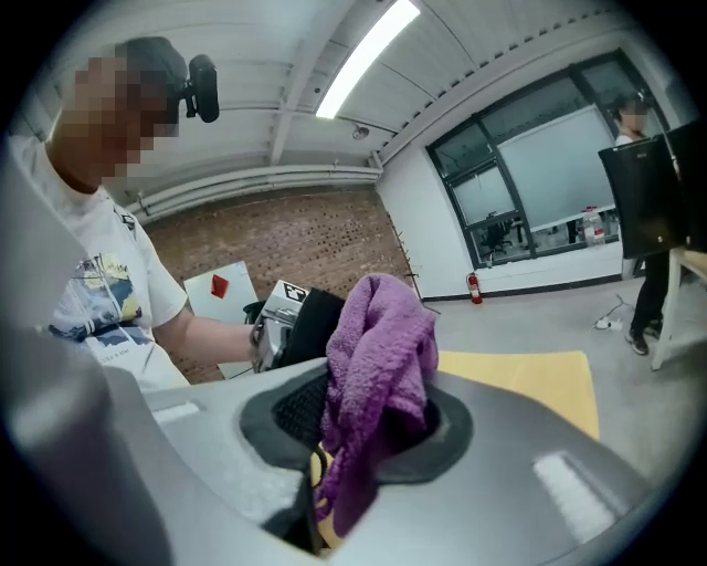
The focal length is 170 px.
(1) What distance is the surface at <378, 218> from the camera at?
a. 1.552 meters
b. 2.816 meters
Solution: b. 2.816 meters
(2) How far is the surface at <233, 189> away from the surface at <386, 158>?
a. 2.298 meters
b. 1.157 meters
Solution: a. 2.298 meters
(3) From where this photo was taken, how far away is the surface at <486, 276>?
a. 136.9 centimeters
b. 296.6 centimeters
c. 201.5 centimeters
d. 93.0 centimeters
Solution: c. 201.5 centimeters
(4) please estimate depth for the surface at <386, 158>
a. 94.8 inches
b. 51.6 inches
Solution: a. 94.8 inches
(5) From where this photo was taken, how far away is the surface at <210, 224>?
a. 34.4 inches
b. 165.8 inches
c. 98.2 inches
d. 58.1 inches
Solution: d. 58.1 inches
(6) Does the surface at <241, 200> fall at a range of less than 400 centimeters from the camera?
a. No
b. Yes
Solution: b. Yes
